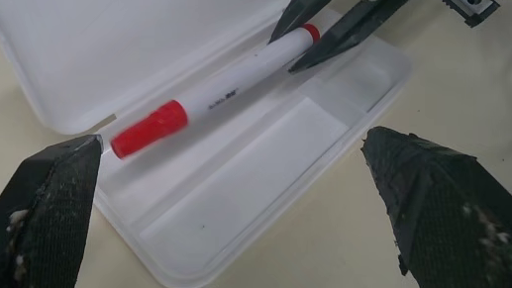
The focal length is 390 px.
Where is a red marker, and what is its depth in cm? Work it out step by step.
Position in the image: (193, 105)
Edges: (113, 151), (319, 32)
Size in the image = sqrt((319 - 113)**2 + (151 - 32)**2) = 238 px
Real size ~ 12.8 cm
Depth = focal length * real size / size in the image = 390 * 12.8 / 238 = 21.0 cm
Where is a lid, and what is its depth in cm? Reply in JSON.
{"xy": [105, 3], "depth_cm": 17.7}
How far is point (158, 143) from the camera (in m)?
0.209
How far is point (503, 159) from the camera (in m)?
0.220
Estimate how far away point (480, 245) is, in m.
0.062
